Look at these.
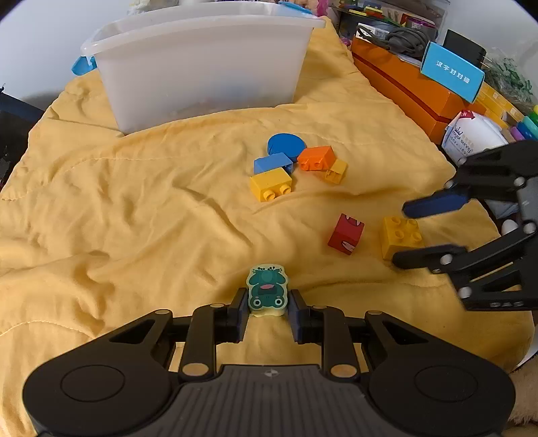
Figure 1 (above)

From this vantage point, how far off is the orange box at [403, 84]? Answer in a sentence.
It's about 320 millimetres away.

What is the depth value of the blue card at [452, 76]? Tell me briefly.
227 millimetres from the camera.

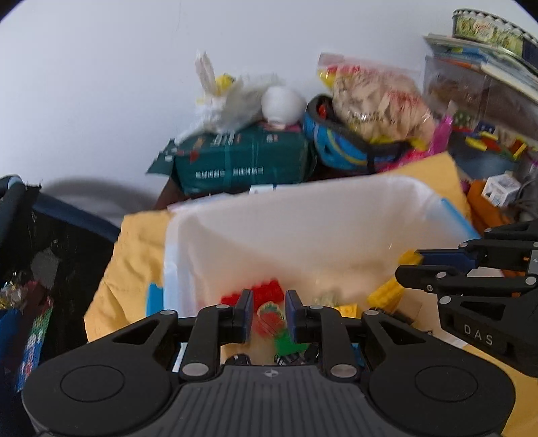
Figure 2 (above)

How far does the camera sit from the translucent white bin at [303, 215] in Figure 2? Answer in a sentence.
The translucent white bin at [303, 215] in Figure 2 sits about 235 millimetres away.

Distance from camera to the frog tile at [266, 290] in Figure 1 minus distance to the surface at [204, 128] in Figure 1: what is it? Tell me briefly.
Around -110 millimetres, I think.

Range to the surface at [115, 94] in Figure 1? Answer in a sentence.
The depth is 189 millimetres.

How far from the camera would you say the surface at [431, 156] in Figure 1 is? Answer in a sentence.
That's 268 millimetres.

